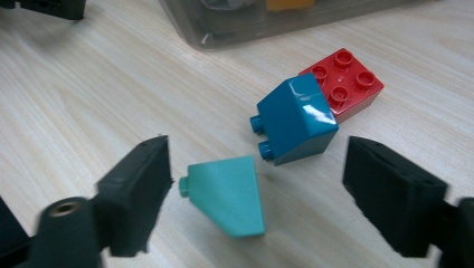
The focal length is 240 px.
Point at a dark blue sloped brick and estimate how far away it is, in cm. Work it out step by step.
Location: (293, 117)
Endpoints: (280, 83), (305, 156)
Apparent size = √((305 - 280)² + (156 - 83)²) = 77 px
True size ≈ 3.9 cm
Distance from the camera = focal length × true size / apparent size = 240 × 3.9 / 77 = 12.2 cm
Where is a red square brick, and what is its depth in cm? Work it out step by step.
Location: (343, 84)
Endpoints: (324, 58), (364, 107)
Apparent size = √((364 - 324)² + (107 - 58)²) = 63 px
True size ≈ 3.4 cm
Distance from the camera = focal length × true size / apparent size = 240 × 3.4 / 63 = 13.0 cm
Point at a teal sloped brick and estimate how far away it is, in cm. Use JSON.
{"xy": [229, 193], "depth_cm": 9.9}
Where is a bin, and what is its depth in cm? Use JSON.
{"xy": [268, 21], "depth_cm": 16.1}
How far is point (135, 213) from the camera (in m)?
0.063
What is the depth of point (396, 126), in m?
0.133
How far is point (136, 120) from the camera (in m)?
0.156
